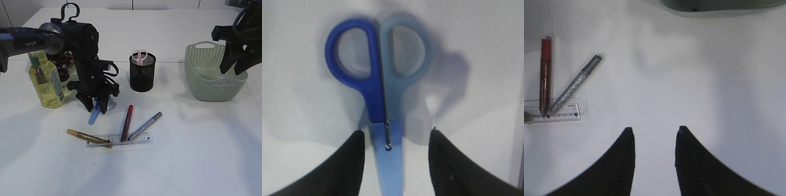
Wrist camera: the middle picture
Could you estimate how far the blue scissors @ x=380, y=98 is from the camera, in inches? Around 4.1 inches.
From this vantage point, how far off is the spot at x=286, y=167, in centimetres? Around 12.5 centimetres.
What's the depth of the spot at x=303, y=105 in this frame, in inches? Around 4.3 inches.
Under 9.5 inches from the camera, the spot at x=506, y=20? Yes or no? Yes.
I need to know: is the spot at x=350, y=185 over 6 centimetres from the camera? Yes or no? Yes.
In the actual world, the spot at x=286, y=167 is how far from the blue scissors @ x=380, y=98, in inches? Around 3.0 inches.
